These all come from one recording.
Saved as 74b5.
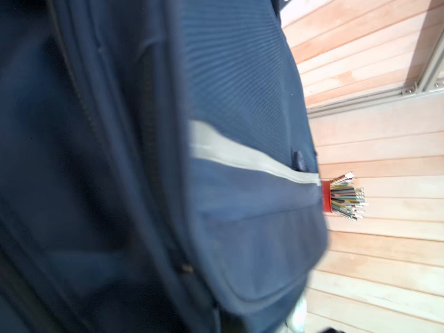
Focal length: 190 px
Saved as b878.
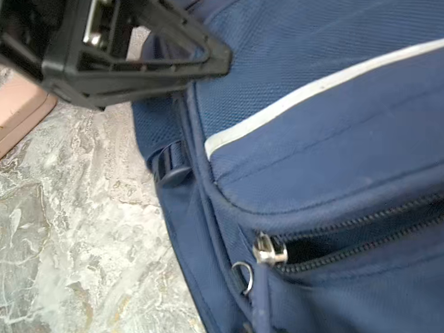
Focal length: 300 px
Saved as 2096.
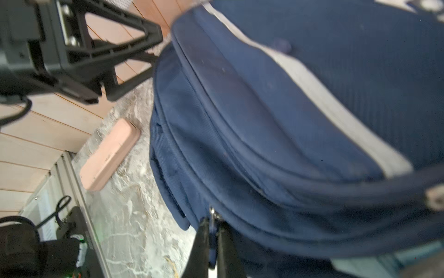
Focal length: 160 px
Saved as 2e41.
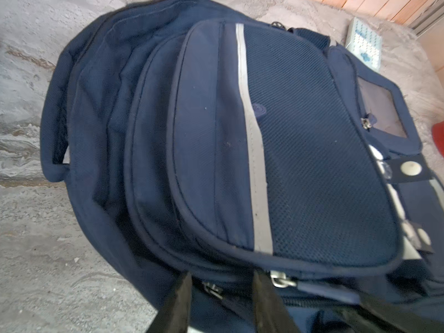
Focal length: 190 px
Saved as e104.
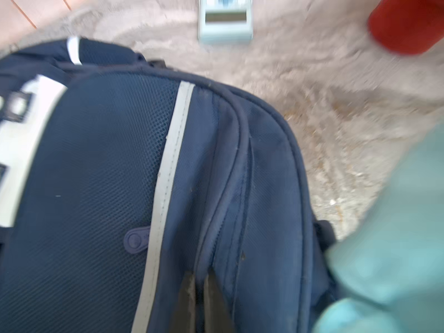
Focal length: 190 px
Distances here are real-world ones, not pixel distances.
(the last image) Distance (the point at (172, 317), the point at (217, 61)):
29 cm.
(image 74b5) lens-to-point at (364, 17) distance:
48 cm.
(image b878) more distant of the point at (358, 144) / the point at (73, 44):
The point at (73, 44).
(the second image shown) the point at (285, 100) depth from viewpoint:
14 cm.
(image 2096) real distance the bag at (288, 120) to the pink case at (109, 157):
38 cm.
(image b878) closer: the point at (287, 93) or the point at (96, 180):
The point at (287, 93).
